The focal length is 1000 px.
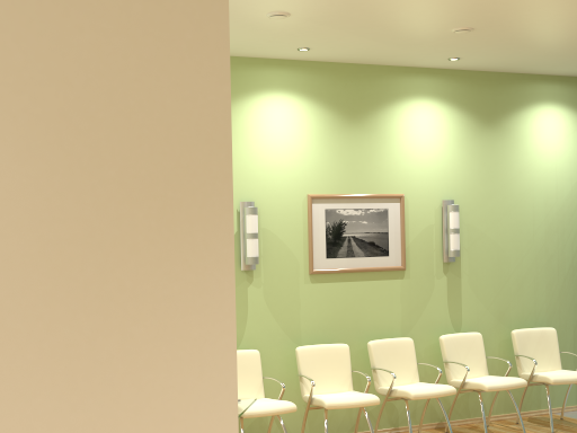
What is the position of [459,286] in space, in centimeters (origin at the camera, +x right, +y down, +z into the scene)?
(161, 67, 947)

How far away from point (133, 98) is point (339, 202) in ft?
17.2

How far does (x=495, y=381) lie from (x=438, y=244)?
4.53ft

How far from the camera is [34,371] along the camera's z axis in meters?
3.59

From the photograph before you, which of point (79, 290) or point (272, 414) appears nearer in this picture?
point (79, 290)

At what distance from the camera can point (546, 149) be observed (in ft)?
32.7

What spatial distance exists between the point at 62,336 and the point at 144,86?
3.25 ft

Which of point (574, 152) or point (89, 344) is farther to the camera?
point (574, 152)

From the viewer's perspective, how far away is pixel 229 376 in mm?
3931

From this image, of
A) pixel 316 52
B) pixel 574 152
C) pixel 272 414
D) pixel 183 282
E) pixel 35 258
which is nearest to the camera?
pixel 35 258

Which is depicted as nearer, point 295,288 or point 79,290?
point 79,290

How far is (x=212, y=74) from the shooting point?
3.93 metres

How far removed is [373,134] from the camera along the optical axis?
9.08m

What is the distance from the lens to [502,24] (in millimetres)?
7452

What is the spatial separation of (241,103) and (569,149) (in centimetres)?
361

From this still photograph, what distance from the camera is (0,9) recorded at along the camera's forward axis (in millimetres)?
3564

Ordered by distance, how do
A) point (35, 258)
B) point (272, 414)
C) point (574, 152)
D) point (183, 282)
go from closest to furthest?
point (35, 258)
point (183, 282)
point (272, 414)
point (574, 152)

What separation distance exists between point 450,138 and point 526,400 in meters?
2.68

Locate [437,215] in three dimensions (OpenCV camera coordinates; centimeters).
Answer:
(139, 0, 937)

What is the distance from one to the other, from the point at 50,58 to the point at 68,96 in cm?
15

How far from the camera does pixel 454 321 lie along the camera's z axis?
9.43 meters

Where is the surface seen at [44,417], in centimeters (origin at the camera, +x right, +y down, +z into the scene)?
(-89, 73, 360)

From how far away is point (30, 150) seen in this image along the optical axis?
3600 millimetres
